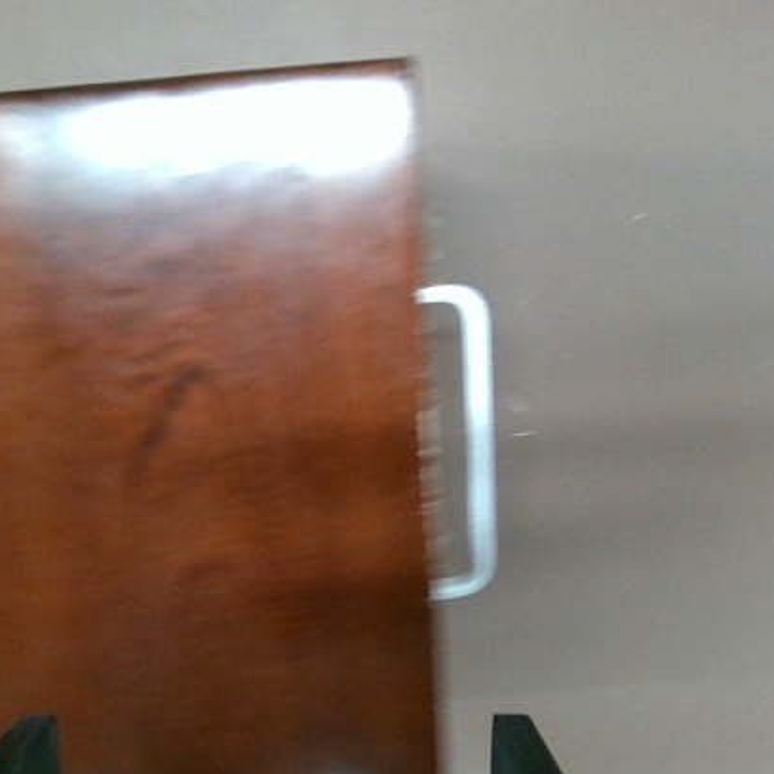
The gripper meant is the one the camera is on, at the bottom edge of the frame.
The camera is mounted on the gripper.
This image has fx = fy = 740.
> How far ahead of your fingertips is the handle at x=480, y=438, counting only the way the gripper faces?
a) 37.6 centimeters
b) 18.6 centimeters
a
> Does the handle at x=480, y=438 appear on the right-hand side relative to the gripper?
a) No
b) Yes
b
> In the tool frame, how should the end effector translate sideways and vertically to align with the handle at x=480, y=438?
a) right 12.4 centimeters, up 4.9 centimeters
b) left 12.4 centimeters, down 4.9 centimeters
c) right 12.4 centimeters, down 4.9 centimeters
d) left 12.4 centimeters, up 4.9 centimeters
a
